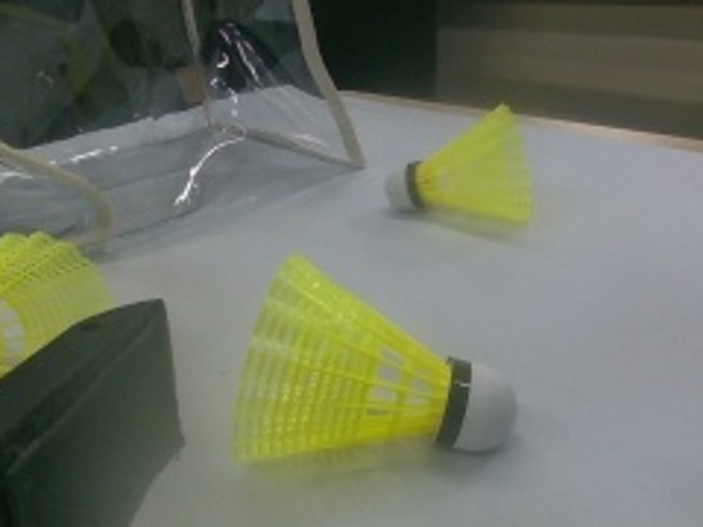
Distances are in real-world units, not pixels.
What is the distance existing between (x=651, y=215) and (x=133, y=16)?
32.2cm

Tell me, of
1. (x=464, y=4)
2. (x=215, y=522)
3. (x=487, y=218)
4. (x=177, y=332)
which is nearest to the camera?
(x=215, y=522)

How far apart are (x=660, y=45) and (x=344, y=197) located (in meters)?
1.313

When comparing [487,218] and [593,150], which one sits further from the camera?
[593,150]

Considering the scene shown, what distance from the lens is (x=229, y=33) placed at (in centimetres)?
42.3

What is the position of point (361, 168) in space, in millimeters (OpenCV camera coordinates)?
(8, -66, 448)

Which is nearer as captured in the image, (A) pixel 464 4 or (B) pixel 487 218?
(B) pixel 487 218

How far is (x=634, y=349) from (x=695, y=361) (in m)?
0.022

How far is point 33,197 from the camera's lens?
44.2 centimetres

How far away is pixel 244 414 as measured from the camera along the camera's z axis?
18.9 cm

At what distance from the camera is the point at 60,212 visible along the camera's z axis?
40.9cm

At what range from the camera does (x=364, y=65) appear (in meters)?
1.123

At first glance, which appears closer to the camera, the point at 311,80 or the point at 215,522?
the point at 215,522

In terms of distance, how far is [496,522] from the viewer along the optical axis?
169 millimetres

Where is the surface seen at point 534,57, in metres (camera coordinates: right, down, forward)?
(0.481, -0.541, 1.638)

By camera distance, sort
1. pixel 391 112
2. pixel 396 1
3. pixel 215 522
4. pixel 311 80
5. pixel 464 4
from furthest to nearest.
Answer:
pixel 464 4
pixel 396 1
pixel 391 112
pixel 311 80
pixel 215 522

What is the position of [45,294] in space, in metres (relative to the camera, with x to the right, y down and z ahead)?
(-0.107, 0.011, 0.235)

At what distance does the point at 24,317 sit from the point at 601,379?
0.667 feet

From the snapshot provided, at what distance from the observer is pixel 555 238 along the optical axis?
32.1 cm

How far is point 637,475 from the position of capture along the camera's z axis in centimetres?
17.6

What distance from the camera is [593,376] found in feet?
0.719

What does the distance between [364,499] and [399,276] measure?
136 millimetres

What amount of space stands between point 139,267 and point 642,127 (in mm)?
1463
